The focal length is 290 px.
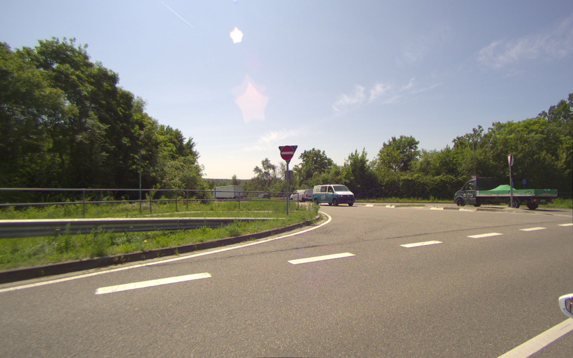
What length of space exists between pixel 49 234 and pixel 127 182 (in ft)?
64.6

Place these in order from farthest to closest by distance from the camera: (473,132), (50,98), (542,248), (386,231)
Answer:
(473,132)
(50,98)
(386,231)
(542,248)

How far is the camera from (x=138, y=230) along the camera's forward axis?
7.07 meters

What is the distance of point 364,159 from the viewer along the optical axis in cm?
4380

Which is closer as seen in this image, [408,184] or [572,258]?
[572,258]

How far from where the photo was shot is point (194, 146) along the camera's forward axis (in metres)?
45.3

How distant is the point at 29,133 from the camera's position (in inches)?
738

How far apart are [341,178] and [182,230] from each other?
39.3 metres

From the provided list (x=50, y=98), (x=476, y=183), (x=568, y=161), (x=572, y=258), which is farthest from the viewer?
(x=568, y=161)

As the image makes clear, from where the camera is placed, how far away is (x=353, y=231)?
8.61m

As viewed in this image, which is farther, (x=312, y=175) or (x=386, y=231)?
(x=312, y=175)

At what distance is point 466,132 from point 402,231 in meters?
43.7

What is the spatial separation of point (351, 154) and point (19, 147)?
125ft

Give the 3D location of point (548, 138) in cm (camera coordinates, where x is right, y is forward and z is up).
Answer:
(3806, 4297, 601)

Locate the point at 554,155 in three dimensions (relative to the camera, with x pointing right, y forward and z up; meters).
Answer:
(35.16, 38.83, 3.28)

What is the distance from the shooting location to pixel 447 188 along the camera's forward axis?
38131mm

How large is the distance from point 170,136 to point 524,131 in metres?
48.8

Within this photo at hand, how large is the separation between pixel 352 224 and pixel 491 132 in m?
48.2

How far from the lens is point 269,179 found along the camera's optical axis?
2609 inches

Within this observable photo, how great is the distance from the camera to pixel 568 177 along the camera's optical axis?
37.3 m

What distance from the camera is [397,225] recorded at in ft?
32.2

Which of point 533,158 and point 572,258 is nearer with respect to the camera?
point 572,258

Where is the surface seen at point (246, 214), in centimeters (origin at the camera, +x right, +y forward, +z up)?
(-154, 1062, -115)
